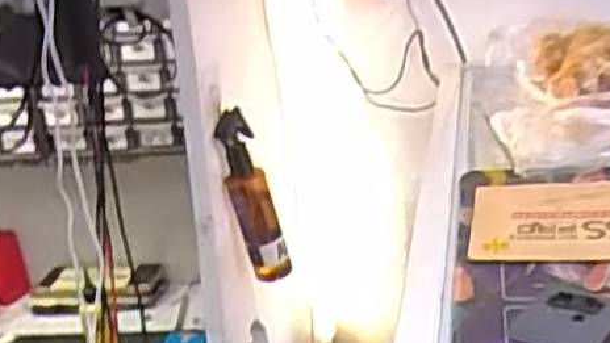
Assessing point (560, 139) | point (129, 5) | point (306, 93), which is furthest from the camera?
point (306, 93)

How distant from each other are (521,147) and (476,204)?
68mm

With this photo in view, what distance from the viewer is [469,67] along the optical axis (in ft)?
3.664

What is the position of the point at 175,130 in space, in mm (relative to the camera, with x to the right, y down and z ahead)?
(-150, -47, 1124)

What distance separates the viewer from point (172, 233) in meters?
1.254

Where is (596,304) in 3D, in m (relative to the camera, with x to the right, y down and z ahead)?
(0.193, 0.088, 0.601)

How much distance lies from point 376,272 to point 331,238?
8.4cm

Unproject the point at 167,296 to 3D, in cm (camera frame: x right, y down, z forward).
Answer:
(-19.0, 17.5, 132.0)

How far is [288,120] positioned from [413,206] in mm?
255

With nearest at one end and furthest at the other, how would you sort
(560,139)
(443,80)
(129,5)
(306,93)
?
(560,139) < (129,5) < (443,80) < (306,93)

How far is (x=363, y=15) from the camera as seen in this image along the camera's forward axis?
45.13 inches

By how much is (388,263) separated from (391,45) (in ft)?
1.073

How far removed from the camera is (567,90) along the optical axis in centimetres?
96.8

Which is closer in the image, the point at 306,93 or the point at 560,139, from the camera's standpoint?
the point at 560,139

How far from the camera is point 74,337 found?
1.199 metres

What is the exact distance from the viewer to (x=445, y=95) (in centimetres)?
116.5

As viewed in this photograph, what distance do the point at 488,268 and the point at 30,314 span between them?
2.612ft

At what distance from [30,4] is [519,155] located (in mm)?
451

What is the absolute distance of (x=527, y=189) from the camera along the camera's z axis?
782 mm

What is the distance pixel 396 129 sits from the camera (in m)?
1.207

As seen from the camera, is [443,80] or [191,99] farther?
[443,80]

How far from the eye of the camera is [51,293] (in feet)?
4.204
